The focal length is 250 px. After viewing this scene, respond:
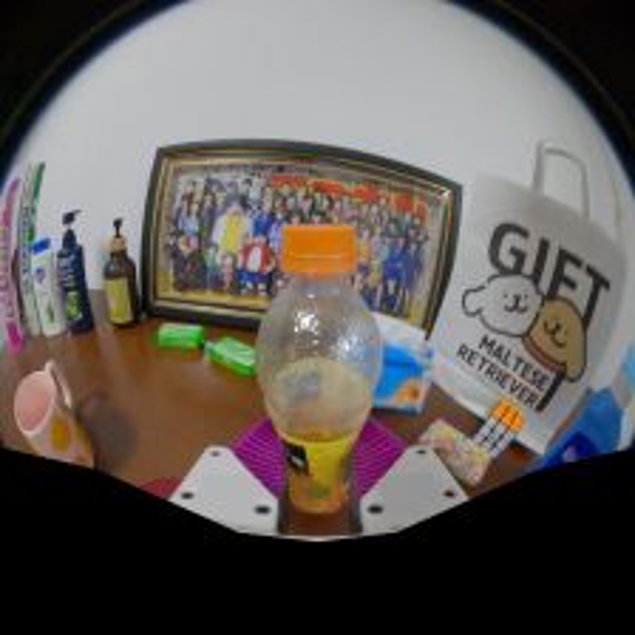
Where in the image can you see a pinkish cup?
(43, 415)

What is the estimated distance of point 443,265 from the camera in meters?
0.456

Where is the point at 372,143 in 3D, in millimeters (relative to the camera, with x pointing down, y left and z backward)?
(-361, -112, -415)

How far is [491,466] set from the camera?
21.8 cm

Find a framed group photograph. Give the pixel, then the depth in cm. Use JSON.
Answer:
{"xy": [236, 231], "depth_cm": 41.1}

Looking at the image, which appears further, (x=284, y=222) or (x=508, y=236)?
(x=284, y=222)

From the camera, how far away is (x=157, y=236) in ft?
1.289

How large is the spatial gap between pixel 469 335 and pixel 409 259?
0.195m

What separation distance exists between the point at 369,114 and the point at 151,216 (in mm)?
494

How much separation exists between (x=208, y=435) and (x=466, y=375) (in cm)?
37.7

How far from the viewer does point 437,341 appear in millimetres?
387

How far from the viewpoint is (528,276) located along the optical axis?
0.240 m

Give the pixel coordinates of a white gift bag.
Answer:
(534, 327)

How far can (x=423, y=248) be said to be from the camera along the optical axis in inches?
17.73

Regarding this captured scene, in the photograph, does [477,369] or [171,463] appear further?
[477,369]

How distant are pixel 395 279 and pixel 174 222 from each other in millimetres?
448

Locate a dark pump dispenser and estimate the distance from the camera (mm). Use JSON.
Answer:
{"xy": [120, 279], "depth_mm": 333}

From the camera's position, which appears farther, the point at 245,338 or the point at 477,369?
the point at 245,338

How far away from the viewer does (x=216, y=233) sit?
410 mm

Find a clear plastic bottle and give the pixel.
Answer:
(318,364)

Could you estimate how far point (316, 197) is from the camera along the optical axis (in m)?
0.407

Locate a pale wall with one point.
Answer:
(313, 86)

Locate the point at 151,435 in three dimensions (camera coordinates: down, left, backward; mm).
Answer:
(138, 194, -211)
